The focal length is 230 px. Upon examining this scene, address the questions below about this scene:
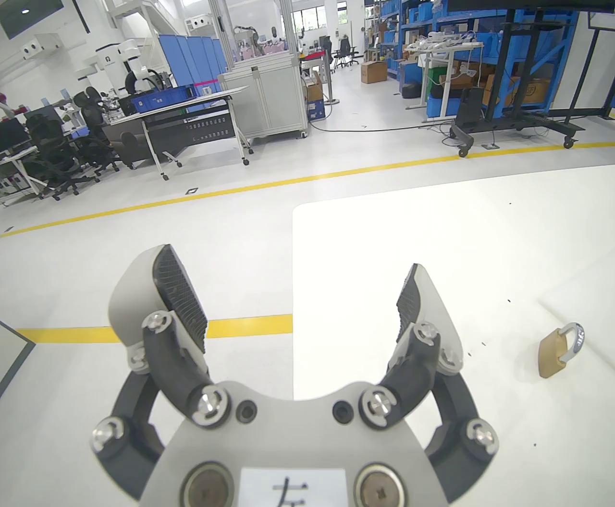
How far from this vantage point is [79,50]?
14.231 feet

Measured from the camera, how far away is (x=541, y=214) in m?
0.378

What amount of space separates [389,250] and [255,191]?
6.575ft

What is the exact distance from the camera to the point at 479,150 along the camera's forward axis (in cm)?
197.3

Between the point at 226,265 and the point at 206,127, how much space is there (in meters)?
2.148

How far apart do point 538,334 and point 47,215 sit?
4600mm

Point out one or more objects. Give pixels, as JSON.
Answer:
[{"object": "padlock", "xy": [557, 353]}]

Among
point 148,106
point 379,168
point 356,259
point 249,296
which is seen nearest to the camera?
point 356,259

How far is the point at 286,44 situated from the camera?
8.329 ft

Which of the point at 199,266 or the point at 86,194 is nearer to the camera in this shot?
the point at 199,266

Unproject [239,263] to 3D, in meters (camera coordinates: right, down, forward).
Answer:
(-0.395, 0.068, 1.534)

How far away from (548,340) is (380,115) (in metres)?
3.647

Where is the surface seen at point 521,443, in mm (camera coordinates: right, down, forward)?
(209, 179, 191)

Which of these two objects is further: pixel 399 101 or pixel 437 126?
pixel 399 101

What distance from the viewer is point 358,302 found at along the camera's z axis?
32.6cm

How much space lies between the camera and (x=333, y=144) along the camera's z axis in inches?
105.91

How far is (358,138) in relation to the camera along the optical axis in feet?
8.815

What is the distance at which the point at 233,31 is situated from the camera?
251.8cm
